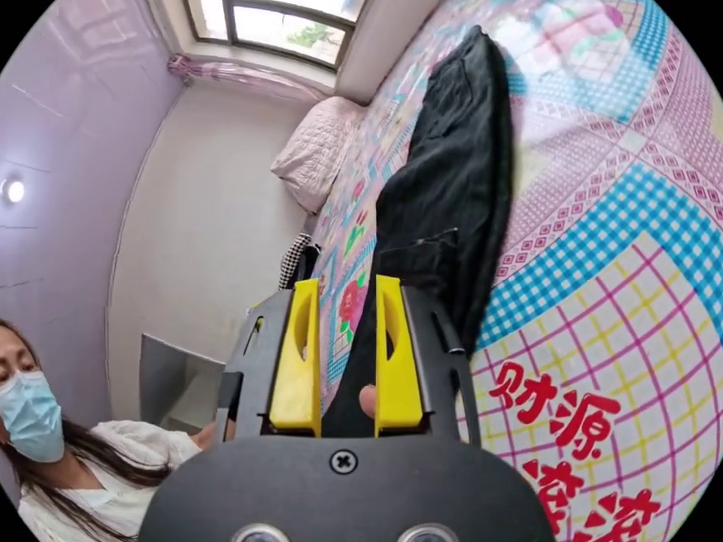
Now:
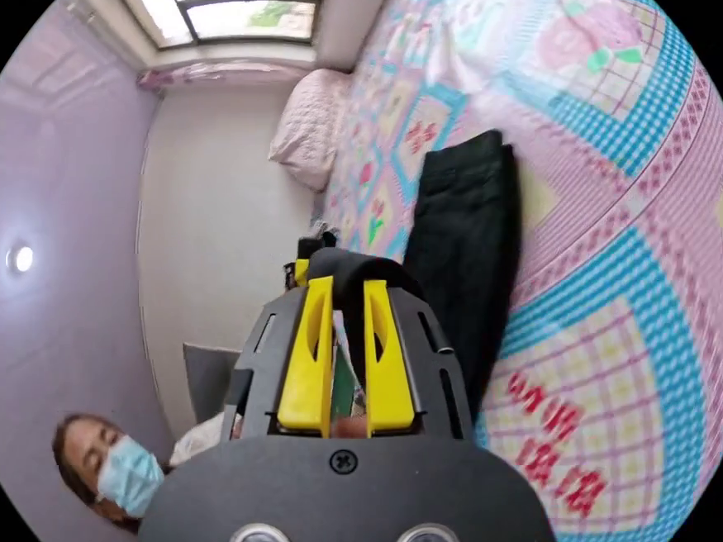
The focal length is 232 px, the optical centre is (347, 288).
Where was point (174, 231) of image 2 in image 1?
[163, 218]
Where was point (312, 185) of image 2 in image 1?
[307, 206]
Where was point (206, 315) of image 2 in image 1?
[174, 310]
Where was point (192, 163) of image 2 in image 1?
[198, 156]
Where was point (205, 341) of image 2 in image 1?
[167, 337]
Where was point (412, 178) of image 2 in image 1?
hidden
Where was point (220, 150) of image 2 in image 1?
[227, 151]
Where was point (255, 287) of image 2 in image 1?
[229, 294]
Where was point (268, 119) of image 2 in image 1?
[279, 135]
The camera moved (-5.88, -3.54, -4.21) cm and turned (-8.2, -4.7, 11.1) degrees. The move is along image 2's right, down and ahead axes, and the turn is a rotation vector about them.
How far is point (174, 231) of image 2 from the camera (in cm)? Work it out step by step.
Same point in image 1: (163, 218)
Lens distortion: too large to triangulate
Depth: about 200.3 cm
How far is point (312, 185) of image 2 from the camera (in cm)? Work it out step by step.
Same point in image 1: (307, 206)
Lens distortion: small
Without the rotation = (307, 206) rotated by (8.2, 4.7, -11.1) degrees = (305, 176)
Disparity in y = 176 - 185 = -9 px, too small to triangulate
Depth: about 202.8 cm
